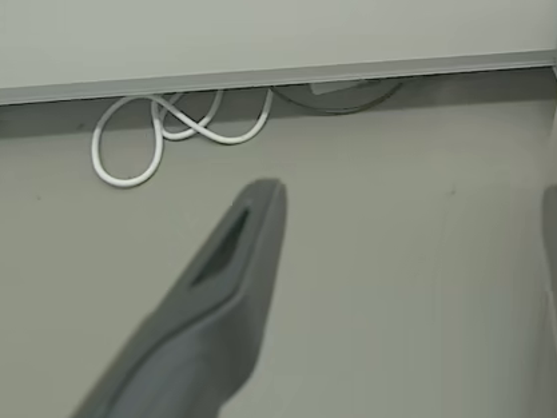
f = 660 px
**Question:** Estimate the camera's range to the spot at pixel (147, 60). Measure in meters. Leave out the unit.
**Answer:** 0.702

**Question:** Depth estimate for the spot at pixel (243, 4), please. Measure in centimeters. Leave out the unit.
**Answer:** 64.1

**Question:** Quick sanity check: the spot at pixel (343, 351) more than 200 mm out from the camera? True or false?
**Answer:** True

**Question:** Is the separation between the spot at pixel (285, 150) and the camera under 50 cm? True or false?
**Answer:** False

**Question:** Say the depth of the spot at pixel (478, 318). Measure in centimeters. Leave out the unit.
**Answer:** 53.1

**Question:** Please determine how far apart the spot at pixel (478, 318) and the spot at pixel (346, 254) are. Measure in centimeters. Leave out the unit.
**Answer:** 13.7

